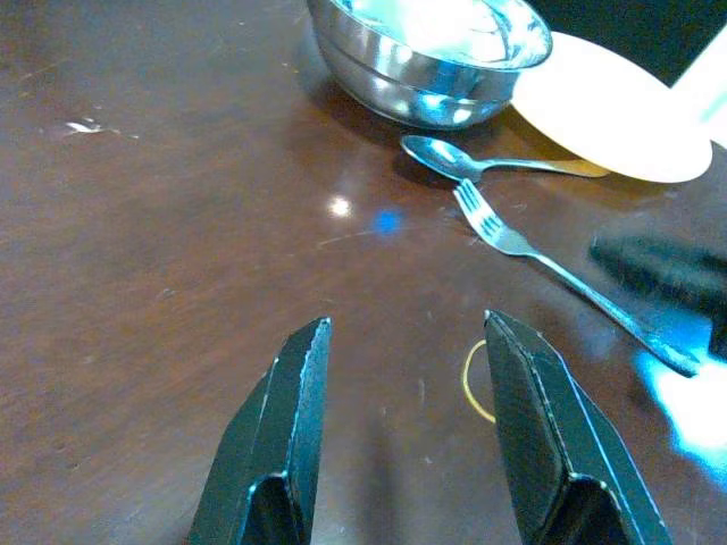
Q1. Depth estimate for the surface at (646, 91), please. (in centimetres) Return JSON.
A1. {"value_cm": 42.6}

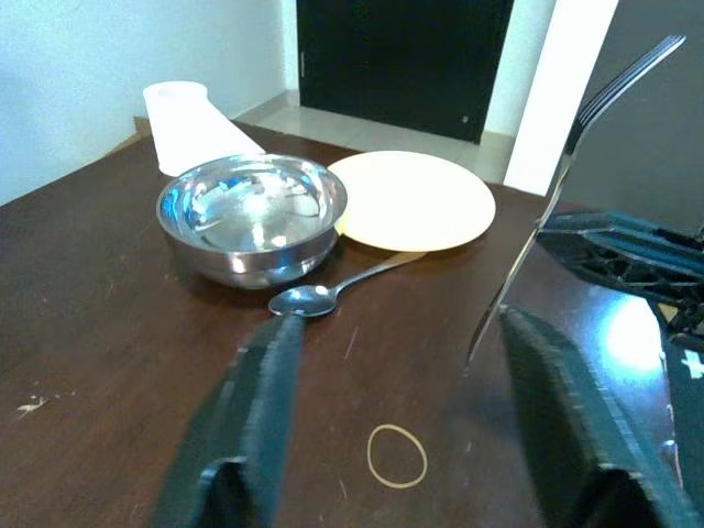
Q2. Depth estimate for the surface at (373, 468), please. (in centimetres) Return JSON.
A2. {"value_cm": 27.2}

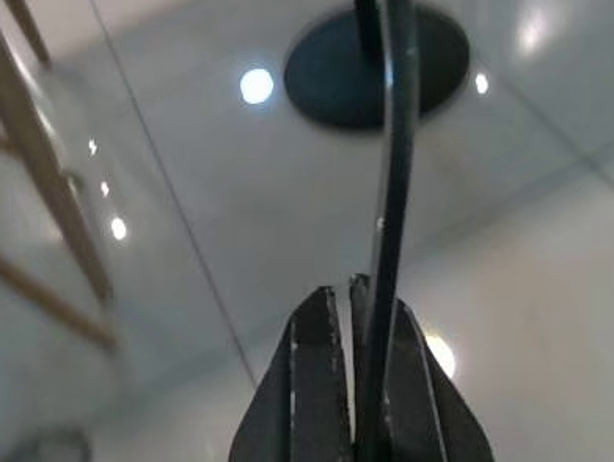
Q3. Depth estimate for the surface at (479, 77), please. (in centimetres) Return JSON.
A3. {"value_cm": 104.0}

